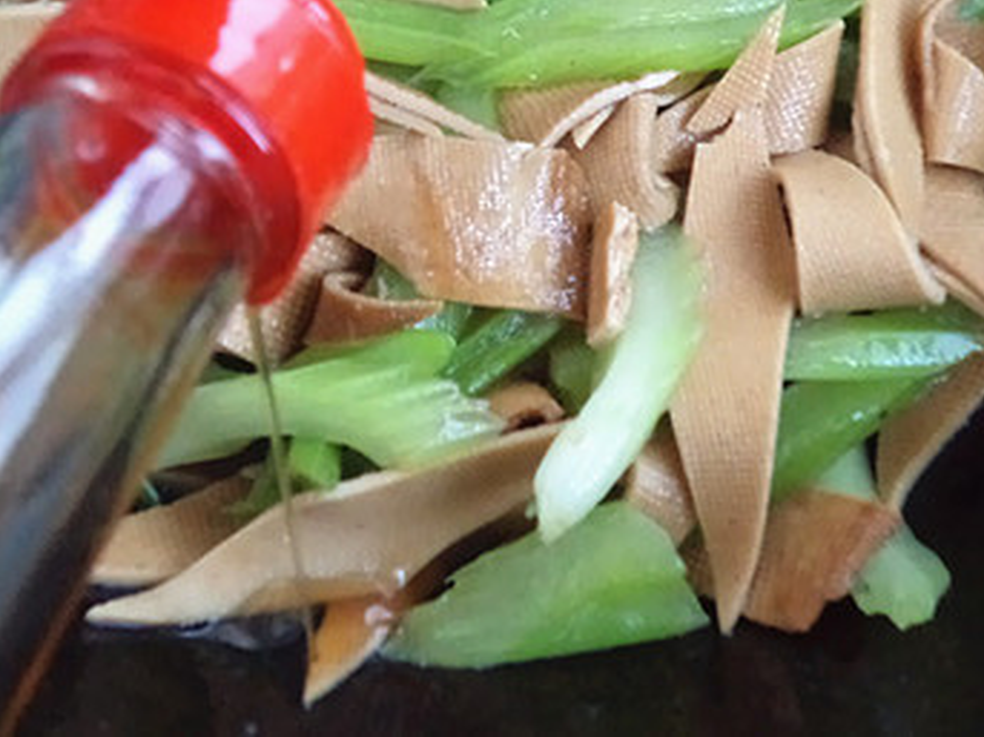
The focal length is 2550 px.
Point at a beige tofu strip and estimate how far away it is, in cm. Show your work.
Location: (732, 351)
Endpoints: (727, 632), (744, 116)
Span in pixels = sqrt((744 - 727)^2 + (632 - 116)^2) = 516 px
Real span ≈ 6.3 cm
Distance from the camera = focal length * real span / span in pixels = 2550 * 6.3 / 516 = 31.1 cm
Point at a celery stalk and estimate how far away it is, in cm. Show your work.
Location: (342, 405)
Endpoints: (179, 420), (486, 405)
Span in pixels = sqrt((486 - 179)^2 + (420 - 405)^2) = 307 px
Real span ≈ 3.6 cm
Distance from the camera = focal length * real span / span in pixels = 2550 * 3.6 / 307 = 29.9 cm
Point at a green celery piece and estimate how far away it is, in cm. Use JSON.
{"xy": [623, 27], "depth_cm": 31.6}
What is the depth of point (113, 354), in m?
0.221
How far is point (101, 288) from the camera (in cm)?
21.9
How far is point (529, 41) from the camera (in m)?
0.316
